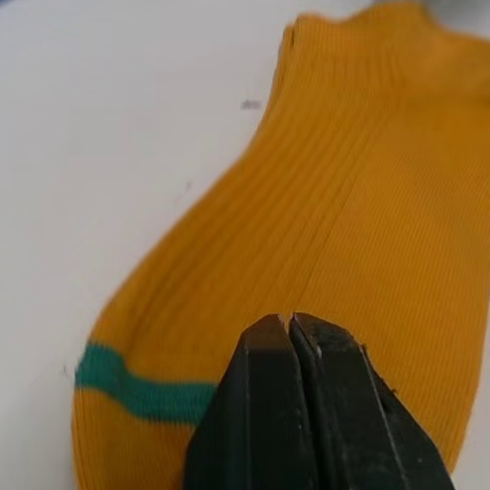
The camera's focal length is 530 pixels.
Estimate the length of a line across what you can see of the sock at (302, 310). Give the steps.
Actual size ≈ 8.0 cm
Edges: (148, 255), (478, 374)
Size in the image = √((478 − 148)² + (374 − 255)²) = 351 px
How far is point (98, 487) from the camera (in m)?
0.10
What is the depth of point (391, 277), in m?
0.12
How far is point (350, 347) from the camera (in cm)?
7.7
